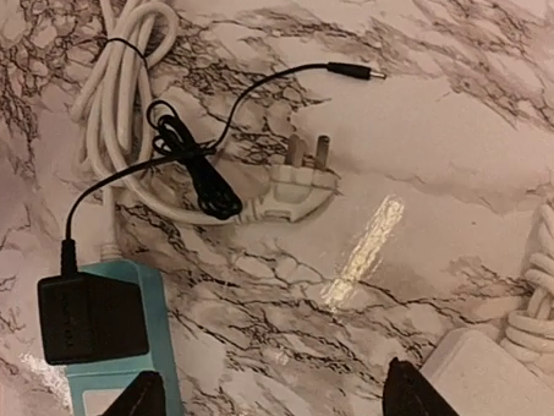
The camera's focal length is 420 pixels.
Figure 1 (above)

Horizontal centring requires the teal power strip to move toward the right.
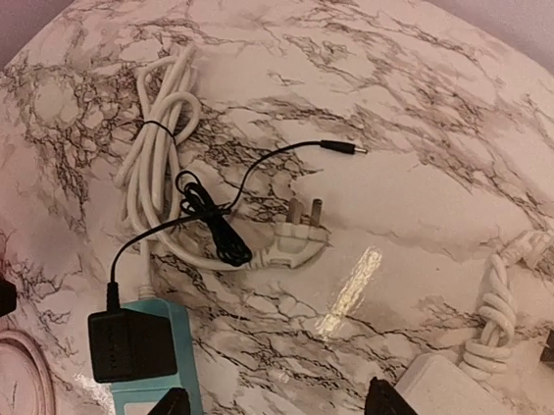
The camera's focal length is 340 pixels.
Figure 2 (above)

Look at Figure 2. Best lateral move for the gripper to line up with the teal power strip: left.
